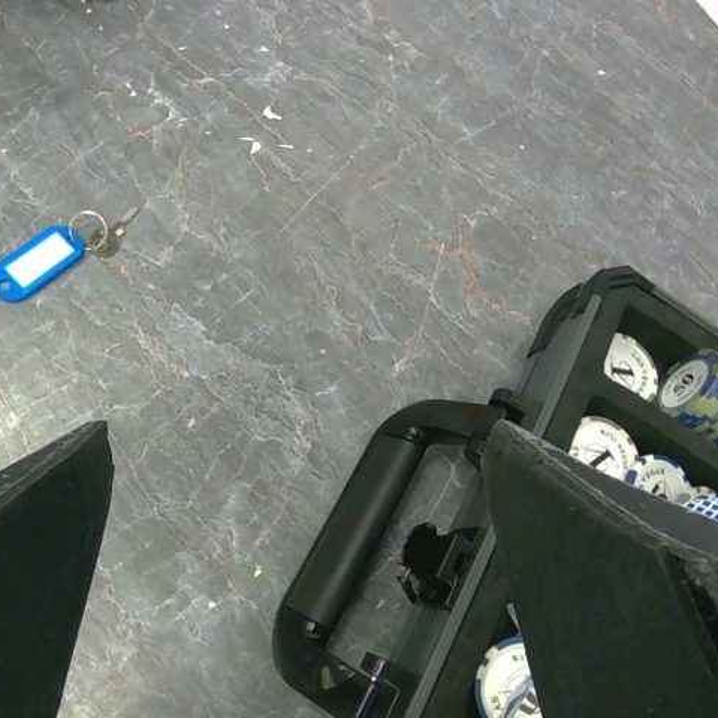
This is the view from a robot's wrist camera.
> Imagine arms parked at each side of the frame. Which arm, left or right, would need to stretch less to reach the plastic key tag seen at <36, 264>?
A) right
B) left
B) left
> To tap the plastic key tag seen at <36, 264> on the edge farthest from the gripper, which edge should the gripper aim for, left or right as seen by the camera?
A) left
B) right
A) left
